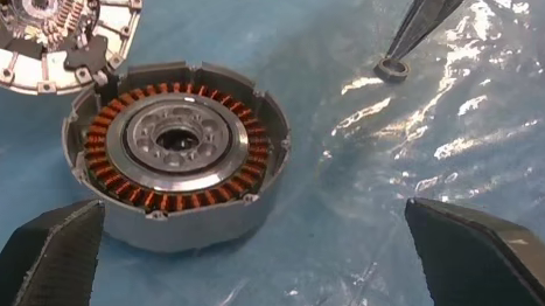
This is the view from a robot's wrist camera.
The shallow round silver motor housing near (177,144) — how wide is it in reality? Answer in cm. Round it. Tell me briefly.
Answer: I'd say 9 cm.
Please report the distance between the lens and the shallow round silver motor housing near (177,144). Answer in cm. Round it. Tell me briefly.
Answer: About 20 cm.
